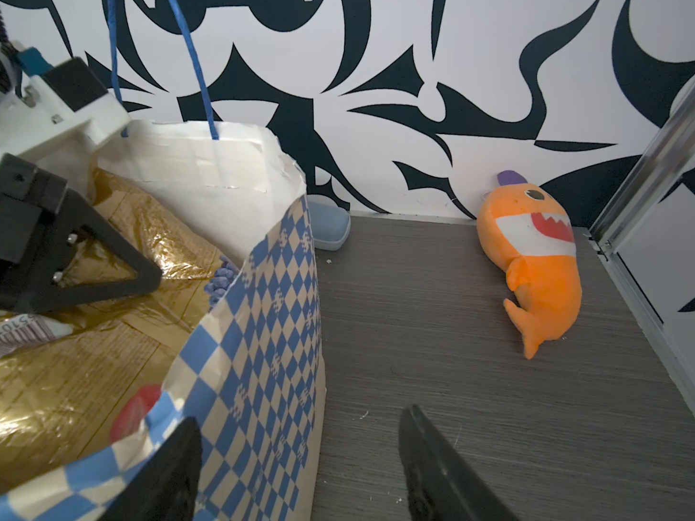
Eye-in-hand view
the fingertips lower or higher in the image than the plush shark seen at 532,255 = lower
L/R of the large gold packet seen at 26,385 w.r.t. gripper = left
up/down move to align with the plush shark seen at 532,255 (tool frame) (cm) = down by 10.6
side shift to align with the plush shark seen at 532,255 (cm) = right by 27.8
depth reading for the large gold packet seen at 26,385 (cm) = 17.8
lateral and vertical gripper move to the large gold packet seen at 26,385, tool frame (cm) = left by 15.5, down by 6.0
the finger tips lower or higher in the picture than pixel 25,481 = higher
